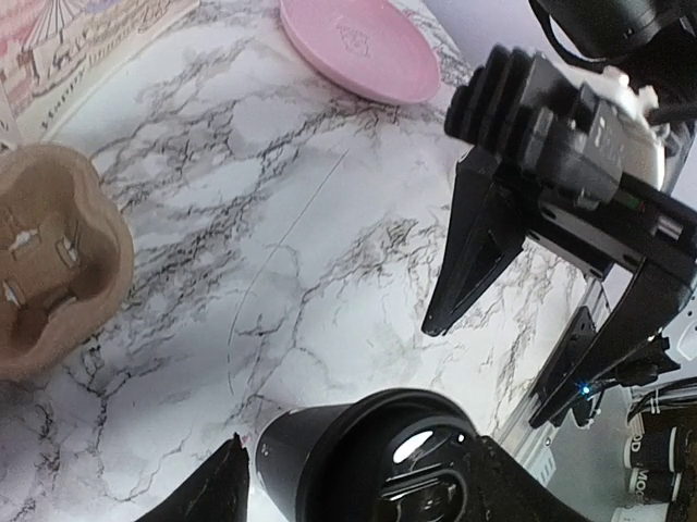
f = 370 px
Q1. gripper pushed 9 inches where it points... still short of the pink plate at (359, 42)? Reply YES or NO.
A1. YES

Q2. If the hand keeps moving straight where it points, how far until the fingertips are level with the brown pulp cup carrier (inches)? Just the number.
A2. 3.7

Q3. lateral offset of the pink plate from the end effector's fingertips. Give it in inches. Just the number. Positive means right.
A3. +0.1

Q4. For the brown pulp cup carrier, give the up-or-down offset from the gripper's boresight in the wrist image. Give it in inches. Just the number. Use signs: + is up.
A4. +1.2

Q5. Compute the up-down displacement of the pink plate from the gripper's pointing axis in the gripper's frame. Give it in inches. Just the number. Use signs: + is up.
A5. +6.5

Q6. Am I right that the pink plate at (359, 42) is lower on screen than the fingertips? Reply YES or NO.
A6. NO

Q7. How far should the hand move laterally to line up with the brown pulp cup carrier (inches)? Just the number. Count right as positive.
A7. -6.6

